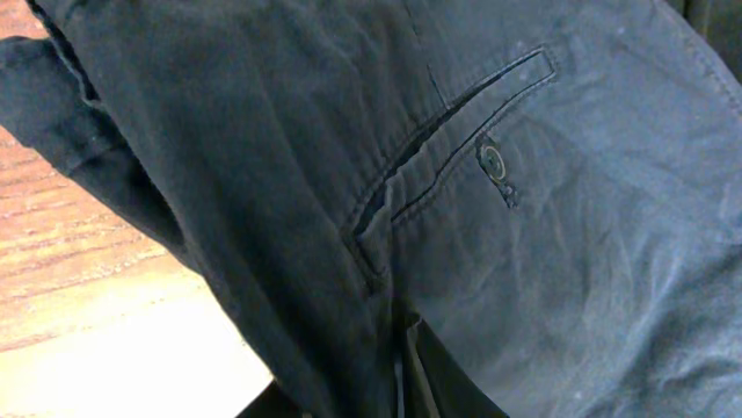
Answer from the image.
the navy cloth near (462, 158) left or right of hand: right
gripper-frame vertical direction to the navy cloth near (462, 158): up
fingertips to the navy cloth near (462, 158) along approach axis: 9 cm
